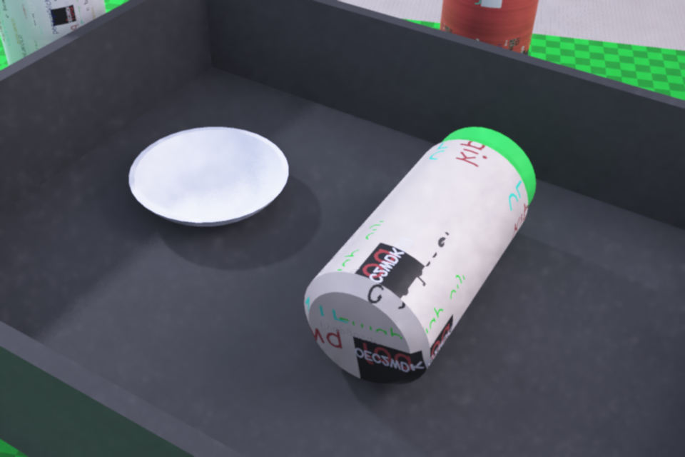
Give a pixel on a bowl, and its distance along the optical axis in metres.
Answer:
(208, 176), 0.474 metres

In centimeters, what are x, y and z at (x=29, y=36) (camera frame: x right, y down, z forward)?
(-18.9, -11.5, 49.2)

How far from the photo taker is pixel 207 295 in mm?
407

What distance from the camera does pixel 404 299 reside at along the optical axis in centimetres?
32.8

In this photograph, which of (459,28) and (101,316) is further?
(459,28)

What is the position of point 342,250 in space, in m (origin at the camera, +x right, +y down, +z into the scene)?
(0.000, 0.010, 0.358)

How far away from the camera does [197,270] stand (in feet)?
1.38

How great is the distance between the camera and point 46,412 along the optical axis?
0.30 meters

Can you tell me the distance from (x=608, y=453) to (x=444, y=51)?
240mm

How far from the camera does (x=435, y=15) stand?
6.677 ft

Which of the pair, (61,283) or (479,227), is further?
(61,283)

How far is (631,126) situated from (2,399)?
0.33 meters

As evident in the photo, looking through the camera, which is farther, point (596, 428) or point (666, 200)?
point (666, 200)

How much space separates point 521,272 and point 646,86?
0.761ft

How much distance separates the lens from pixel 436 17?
6.649 feet

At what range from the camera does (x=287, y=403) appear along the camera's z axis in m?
0.36

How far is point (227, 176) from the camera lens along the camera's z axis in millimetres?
474

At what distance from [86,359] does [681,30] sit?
1.97 metres
